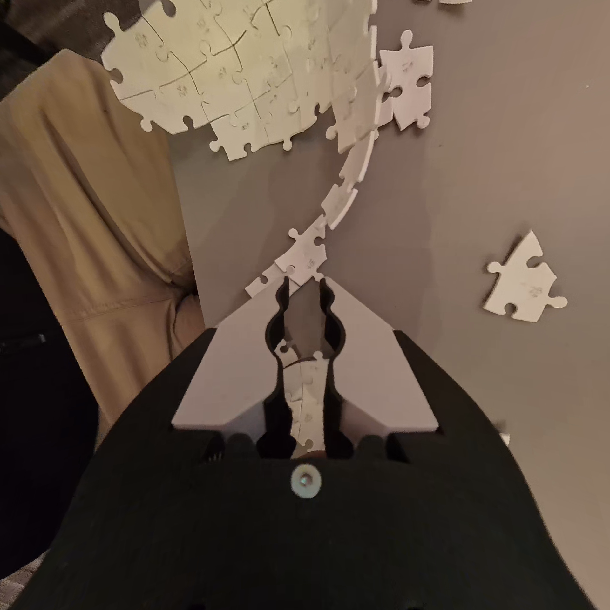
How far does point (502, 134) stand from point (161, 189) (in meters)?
0.259

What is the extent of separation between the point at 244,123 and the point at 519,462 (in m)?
0.248

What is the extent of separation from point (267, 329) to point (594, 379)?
159mm

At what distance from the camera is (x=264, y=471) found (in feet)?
0.167

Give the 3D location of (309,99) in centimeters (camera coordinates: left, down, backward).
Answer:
(-0.2, -10.9, -13.7)

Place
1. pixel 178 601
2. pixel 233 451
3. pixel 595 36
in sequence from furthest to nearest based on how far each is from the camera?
pixel 595 36 > pixel 233 451 > pixel 178 601

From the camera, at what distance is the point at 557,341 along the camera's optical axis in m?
0.126

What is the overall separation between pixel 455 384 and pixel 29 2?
2.080 m

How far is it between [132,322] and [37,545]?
0.188m

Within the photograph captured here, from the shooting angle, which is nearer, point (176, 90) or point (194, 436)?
point (194, 436)

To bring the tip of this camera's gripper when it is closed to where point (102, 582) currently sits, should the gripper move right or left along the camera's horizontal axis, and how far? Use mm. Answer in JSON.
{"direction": "left", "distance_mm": 31}

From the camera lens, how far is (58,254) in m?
0.230

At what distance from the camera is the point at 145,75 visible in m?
0.135

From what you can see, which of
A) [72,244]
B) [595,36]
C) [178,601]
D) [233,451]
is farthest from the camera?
[72,244]

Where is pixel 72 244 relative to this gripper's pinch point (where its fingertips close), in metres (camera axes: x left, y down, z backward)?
(0.212, -0.040, -0.080)

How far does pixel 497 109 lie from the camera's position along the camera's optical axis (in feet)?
0.401

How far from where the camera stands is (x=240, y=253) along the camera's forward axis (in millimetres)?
174

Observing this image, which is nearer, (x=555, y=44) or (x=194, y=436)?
(x=194, y=436)

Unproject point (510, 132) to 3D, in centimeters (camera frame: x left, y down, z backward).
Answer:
(-9.8, -8.2, -12.2)

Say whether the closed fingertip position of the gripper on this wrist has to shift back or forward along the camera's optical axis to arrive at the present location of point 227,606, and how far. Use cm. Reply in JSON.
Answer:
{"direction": "back", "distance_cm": 11.6}

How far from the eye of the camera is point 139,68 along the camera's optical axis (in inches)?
5.25

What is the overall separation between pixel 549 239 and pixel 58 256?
13.97 inches

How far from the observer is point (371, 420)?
65 millimetres

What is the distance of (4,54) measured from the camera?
1155 mm

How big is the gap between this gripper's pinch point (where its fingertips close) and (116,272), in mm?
206

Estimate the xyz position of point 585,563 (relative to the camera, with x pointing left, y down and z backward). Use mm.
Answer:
(-147, 135, -134)

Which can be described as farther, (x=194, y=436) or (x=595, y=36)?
(x=595, y=36)
